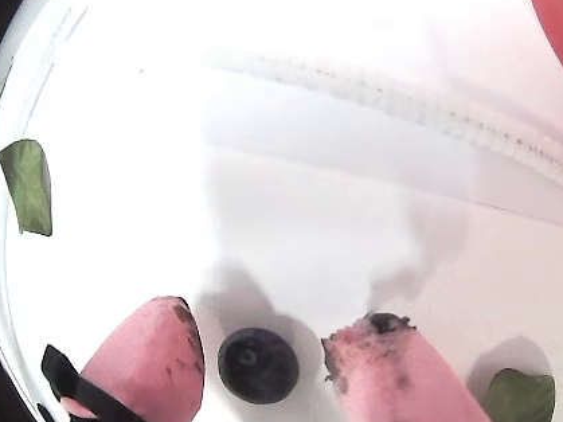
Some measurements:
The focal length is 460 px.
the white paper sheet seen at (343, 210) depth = 130mm.
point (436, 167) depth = 127mm.
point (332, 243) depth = 131mm.
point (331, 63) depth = 127mm.
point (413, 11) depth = 126mm.
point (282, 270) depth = 133mm.
